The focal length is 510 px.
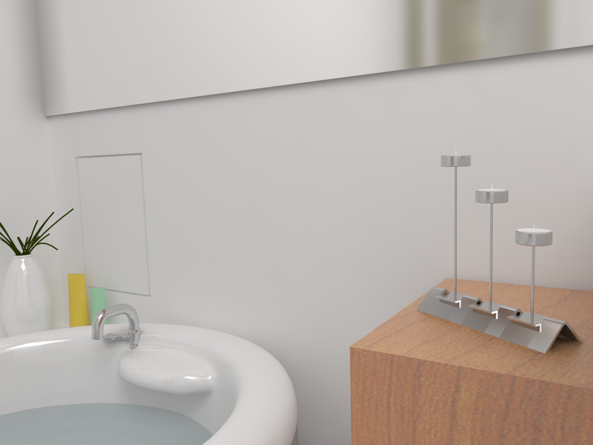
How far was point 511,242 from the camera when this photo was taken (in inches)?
30.3

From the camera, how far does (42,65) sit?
1310mm

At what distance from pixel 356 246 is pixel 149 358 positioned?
0.45m

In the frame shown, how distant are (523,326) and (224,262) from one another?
67cm

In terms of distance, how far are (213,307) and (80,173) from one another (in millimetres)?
511

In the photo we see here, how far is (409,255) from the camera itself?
857 mm

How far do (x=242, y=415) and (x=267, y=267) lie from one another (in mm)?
374

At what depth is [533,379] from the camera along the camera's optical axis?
434 mm

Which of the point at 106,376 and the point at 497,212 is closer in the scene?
the point at 497,212

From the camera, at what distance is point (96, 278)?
4.26 feet

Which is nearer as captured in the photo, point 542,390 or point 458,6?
point 542,390

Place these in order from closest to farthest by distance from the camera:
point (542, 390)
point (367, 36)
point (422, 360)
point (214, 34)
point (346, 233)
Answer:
point (542, 390)
point (422, 360)
point (367, 36)
point (346, 233)
point (214, 34)

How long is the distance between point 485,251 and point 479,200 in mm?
256

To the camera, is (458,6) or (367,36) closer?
(458,6)

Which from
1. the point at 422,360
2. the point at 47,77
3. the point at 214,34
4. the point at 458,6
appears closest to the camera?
the point at 422,360

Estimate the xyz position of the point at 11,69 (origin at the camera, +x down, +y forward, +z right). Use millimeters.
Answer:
(-372, 1252, -694)

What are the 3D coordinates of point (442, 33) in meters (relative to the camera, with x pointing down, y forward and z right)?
(-0.29, 0.78, 0.22)

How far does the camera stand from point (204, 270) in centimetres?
110

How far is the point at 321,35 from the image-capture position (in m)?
0.89

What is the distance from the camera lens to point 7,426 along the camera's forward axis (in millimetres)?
945

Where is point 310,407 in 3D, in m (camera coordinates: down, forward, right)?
(0.36, 0.99, 0.03)

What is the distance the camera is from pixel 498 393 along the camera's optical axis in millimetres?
450

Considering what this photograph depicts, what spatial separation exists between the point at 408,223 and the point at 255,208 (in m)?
0.31
